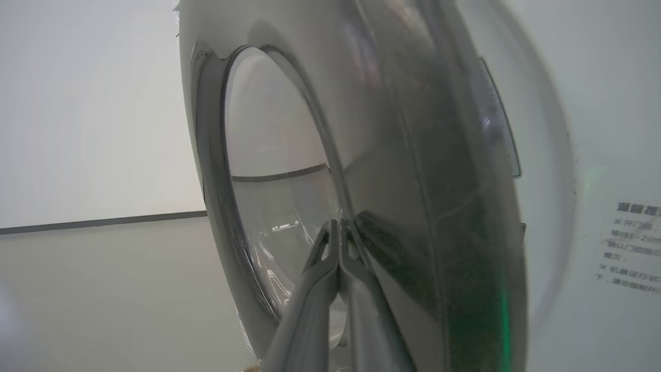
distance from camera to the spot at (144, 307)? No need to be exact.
Estimated at 77 centimetres.

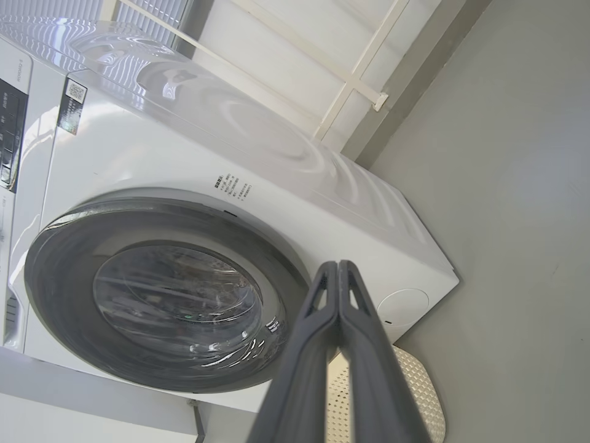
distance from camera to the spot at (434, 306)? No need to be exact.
Estimated at 59 centimetres.

